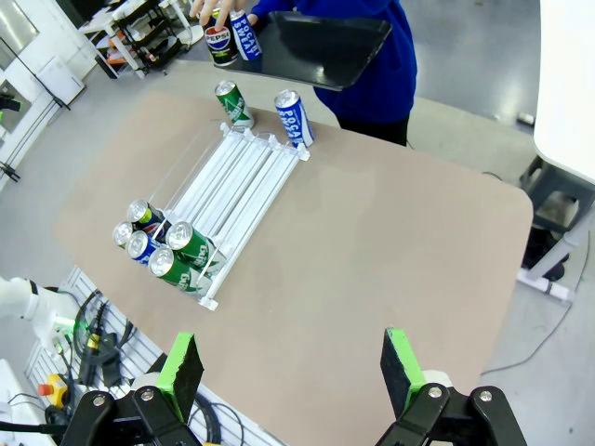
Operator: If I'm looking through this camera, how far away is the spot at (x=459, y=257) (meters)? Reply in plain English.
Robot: 0.51m.
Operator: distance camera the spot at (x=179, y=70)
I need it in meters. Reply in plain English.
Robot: 2.46m or so.
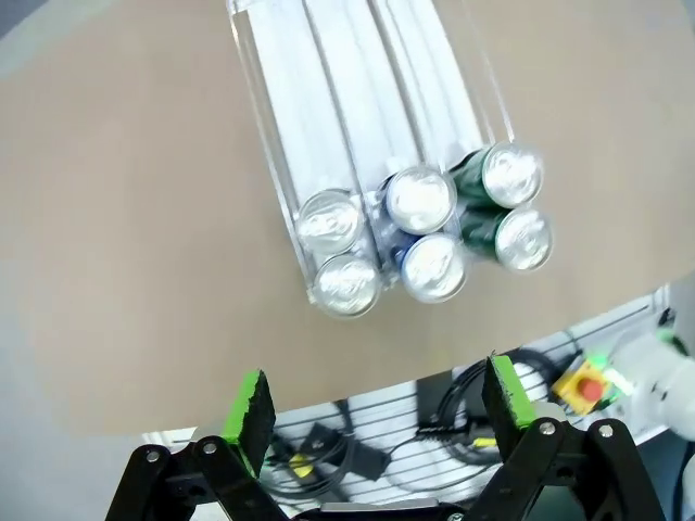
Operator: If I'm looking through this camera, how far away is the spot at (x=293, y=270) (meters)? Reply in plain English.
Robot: 0.44m.
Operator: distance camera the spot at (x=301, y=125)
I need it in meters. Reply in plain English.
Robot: 0.41m or so.
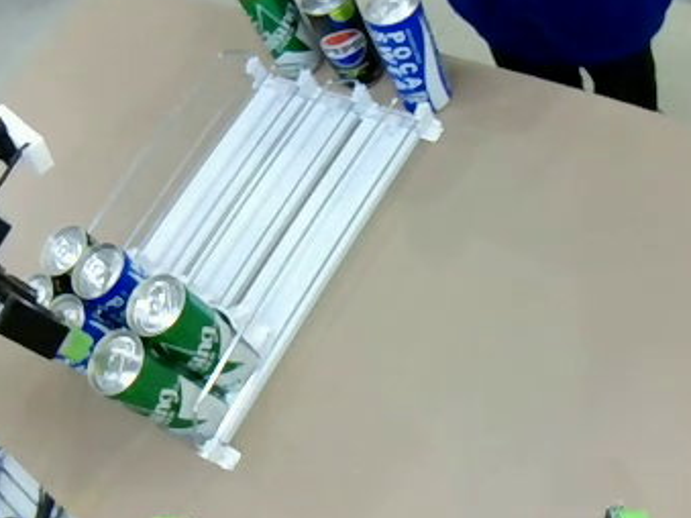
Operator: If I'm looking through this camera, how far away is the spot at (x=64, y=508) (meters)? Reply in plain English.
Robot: 0.74m.
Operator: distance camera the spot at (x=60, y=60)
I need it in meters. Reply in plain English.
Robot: 1.06m or so.
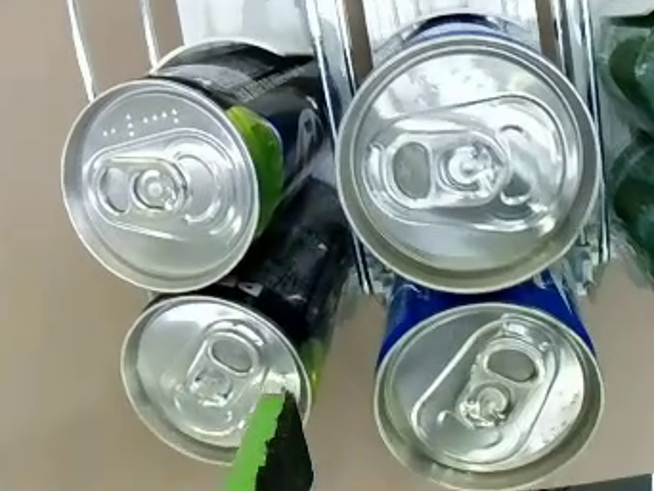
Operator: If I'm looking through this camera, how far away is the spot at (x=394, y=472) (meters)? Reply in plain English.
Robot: 0.34m.
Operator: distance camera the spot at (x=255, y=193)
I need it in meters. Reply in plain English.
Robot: 0.16m or so.
